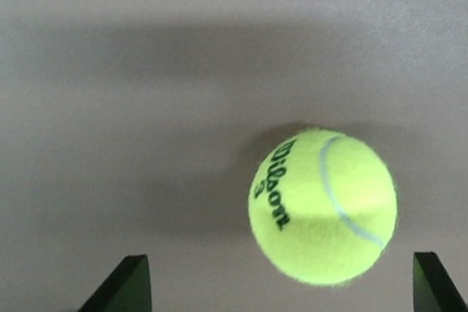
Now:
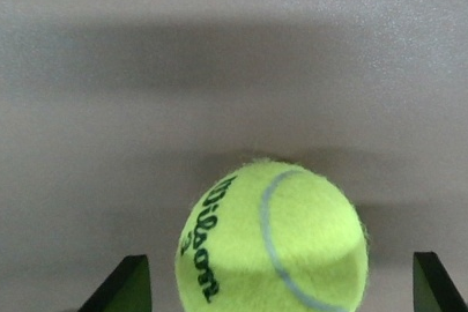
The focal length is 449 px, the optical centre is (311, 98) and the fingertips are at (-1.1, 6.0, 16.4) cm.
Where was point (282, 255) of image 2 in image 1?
[337, 195]
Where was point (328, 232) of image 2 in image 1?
[370, 181]
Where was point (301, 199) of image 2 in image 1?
[349, 156]
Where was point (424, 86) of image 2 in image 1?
[441, 73]
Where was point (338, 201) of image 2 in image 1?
[375, 159]
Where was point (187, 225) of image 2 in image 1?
[258, 176]
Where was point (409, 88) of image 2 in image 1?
[429, 75]
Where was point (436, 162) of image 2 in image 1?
[451, 137]
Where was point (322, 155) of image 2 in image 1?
[357, 128]
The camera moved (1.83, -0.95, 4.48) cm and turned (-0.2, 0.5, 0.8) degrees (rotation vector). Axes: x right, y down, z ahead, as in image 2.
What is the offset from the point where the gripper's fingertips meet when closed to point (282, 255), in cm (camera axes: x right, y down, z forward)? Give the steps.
Match in image 1: (337, 195)
Lens distortion: small
Corrected for the turn = (337, 195) rotated by (0.2, -0.5, -0.8) degrees = (334, 193)
Parallax in y = 193 - 255 = -62 px
Pixels from centre = 193 - 98 = 95 px
Depth = (focal length · move down - pixels from centre · move ahead) / parallax = (449 · (-0.95) - 95 · 4.48) / (-62) = (-426.55 - 425.6) / (-62) = -852.15 / (-62) = 13.7 cm
Right of the camera = (x - centre x) · depth / focal length = (282 - 311) · 13.7 / 449 = -0.9 cm
Down from the camera = (y - centre y) · depth / focal length = (255 - 98) · 13.7 / 449 = 4.8 cm
Offset = (right, down, depth) - fingertips = (-0.9, 4.8, 13.7) - (-1.1, 6.0, 16.4) = (0.2, -1.2, -2.7) cm
Would closing now pinch that exact spot? maybe
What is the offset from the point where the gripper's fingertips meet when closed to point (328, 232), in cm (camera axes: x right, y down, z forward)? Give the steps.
Match in image 1: (370, 181)
Lens distortion: small
Corrected for the turn = (370, 181) rotated by (0.2, -0.5, -0.8) degrees = (367, 178)
Parallax in y = 178 - 232 = -54 px
Pixels from centre = 178 - 98 = 80 px
Depth = (focal length · move down - pixels from centre · move ahead) / parallax = (449 · (-0.95) - 80 · 4.48) / (-54) = (-426.55 - 358.4) / (-54) = -784.95 / (-54) = 14.5 cm
Right of the camera = (x - centre x) · depth / focal length = (328 - 311) · 14.5 / 449 = 0.5 cm
Down from the camera = (y - centre y) · depth / focal length = (232 - 98) · 14.5 / 449 = 4.3 cm
Offset = (right, down, depth) - fingertips = (0.5, 4.3, 14.5) - (-1.1, 6.0, 16.4) = (1.6, -1.7, -1.9) cm
Would closing now pinch that exact spot? no
